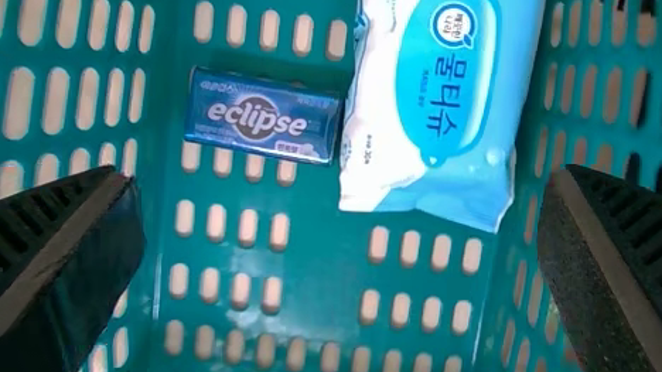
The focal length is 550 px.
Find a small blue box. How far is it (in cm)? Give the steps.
Pixel: (235, 112)
Endpoints: (189, 103), (336, 130)
Apparent size = sqrt((336 - 189)^2 + (130 - 103)^2) = 149 px
Real size ≈ 7.6 cm
Distance = focal length * real size / apparent size = 550 * 7.6 / 149 = 28.1 cm
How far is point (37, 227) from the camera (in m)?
0.093
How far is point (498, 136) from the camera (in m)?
0.254
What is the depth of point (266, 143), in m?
0.283
